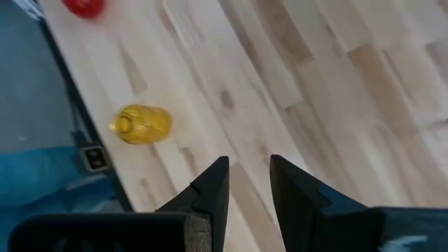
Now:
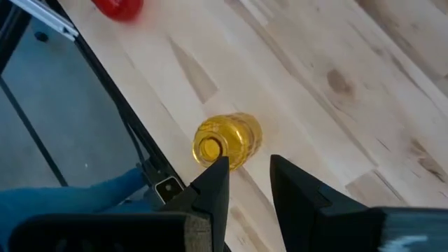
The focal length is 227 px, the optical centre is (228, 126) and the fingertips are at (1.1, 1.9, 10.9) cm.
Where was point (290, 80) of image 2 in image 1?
[197, 90]
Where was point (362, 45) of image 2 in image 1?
[244, 78]
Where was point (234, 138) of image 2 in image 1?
[143, 122]
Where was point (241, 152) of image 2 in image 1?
[147, 131]
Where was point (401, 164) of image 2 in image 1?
[253, 159]
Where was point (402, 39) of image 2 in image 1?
[265, 80]
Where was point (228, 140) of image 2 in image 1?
[138, 121]
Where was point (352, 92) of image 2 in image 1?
[233, 108]
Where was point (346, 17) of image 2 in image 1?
[238, 58]
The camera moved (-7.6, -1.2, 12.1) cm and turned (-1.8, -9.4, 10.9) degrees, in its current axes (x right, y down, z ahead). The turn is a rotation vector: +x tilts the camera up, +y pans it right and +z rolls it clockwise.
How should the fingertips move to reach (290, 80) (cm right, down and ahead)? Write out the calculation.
In image 1: (197, 90)
Lens distortion: small
With the camera's turn undone = (197, 90) rotated by (1.8, 9.4, -10.9) degrees = (227, 86)
Parallax in x = 227 - 290 = -63 px
Pixels from centre = 227 - 228 = -1 px
Depth = (focal length * move right - pixels from centre * move ahead) / parallax = (227 * (-7.6) - (-1) * 12.1) / (-63) = (-1725.2 - (-12.1)) / (-63) = -1713.1 / (-63) = 27.2 cm
Right of the camera = (x - centre x) * depth / focal length = (290 - 228) * 27.2 / 227 = 7.4 cm
Down from the camera = (y - centre y) * depth / focal length = (80 - 126) * 27.2 / 227 = -5.5 cm
From the fingertips = (right, down, depth) - fingertips = (7.4, -5.5, 27.2) - (1.1, 1.9, 10.9) = (6.3, -7.4, 16.3) cm
Between the fingers? no
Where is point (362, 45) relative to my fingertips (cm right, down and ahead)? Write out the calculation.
In image 1: (244, 78)
Lens distortion: small
With the camera's turn undone = (244, 78) rotated by (1.8, 9.4, -10.9) degrees = (272, 64)
Parallax in x = 272 - 362 = -90 px
Pixels from centre = 272 - 228 = 44 px
Depth = (focal length * move right - pixels from centre * move ahead) / parallax = (227 * (-7.6) - 44 * 12.1) / (-90) = (-1725.2 - 532.4) / (-90) = -2257.6 / (-90) = 25.1 cm
Right of the camera ≈ 15.0 cm
Down from the camera ≈ -9.1 cm
From the fingertips = (right, down, depth) - fingertips = (15.0, -9.1, 25.1) - (1.1, 1.9, 10.9) = (13.9, -11.0, 14.2) cm
Between the fingers? no
